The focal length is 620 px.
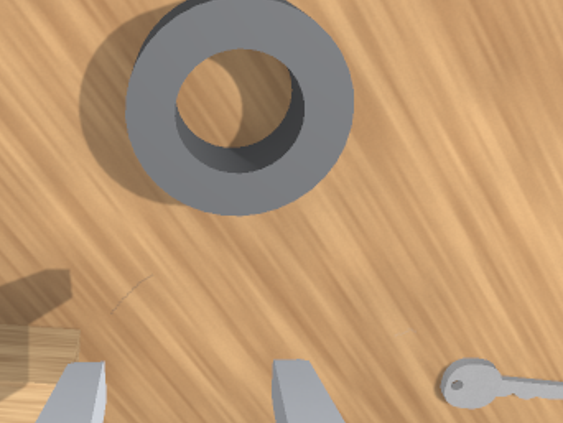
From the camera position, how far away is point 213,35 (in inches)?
5.55

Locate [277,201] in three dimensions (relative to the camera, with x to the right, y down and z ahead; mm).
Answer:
(-1, -3, 163)

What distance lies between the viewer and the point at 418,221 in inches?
7.63

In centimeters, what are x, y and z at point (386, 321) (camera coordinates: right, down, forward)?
(3.2, 3.5, 20.9)

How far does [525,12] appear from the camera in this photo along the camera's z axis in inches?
6.70

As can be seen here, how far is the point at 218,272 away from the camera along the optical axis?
0.192 m

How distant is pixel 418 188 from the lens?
0.189 m

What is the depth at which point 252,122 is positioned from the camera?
0.564ft

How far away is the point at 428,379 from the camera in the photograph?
0.221 metres

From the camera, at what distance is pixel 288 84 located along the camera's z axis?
0.169 m
